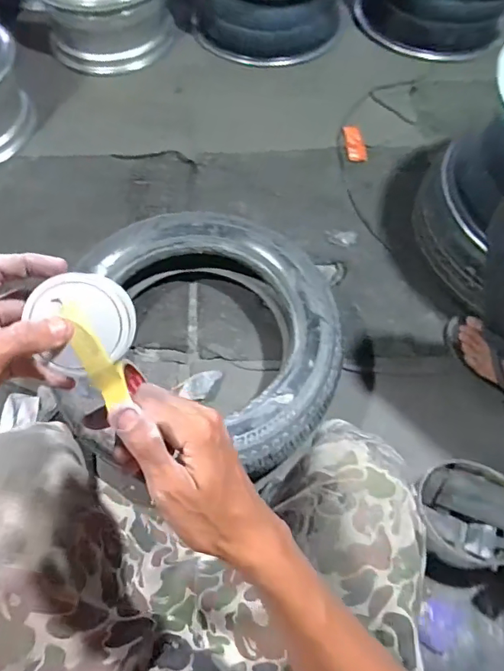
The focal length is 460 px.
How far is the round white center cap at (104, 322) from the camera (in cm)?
30.0
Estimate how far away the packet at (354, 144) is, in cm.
118.7
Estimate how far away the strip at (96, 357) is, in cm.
30.1
